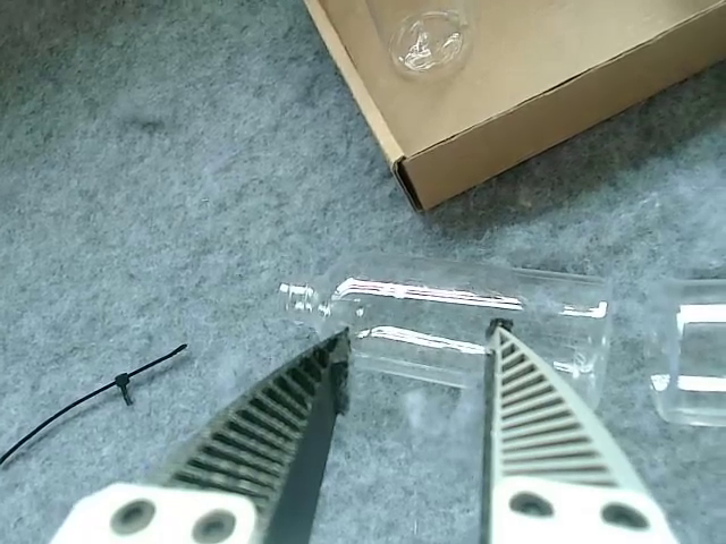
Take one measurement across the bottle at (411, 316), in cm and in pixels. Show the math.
True size ≈ 12.6 cm
Opposite edges: (283, 298), (608, 344)
Size in pixels = √((608 - 283)² + (344 - 298)²) = 328 px
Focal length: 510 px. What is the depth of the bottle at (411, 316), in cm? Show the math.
Depth = focal length · true size / size in pixels = 510 · 12.6 / 328 = 19.6 cm
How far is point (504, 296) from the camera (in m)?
0.189
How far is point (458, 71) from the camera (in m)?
0.224
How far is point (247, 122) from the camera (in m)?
0.254
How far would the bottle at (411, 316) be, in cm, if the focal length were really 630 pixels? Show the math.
Depth = focal length · true size / size in pixels = 630 · 12.6 / 328 = 24.2 cm
